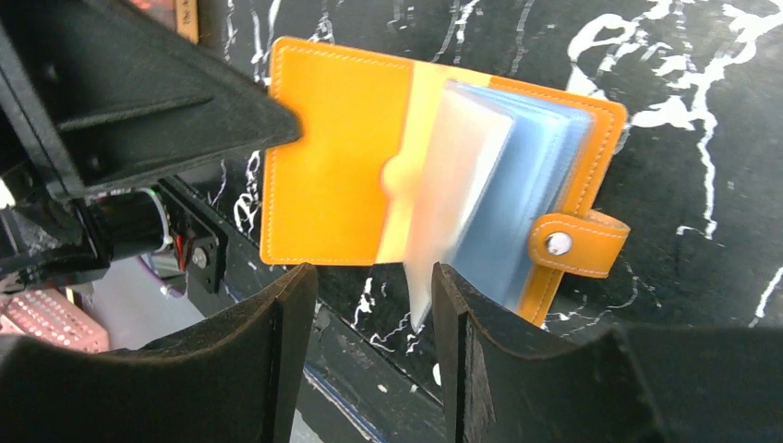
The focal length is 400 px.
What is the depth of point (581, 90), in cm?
15.9
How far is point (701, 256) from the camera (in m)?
0.147
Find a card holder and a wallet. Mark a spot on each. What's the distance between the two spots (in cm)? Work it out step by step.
Card holder: pixel (360, 94), depth ≈ 16.6 cm
Wallet: pixel (444, 165), depth ≈ 16.4 cm
Gap in the image plane ≈ 4.6 cm
Depth gap = 16.6 - 16.4 = 0.2 cm
Distance = sqrt(gap in the image plane^2 + depth gap^2) = sqrt(4.6^2 + 0.2^2) = 4.6 cm
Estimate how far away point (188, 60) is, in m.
0.142
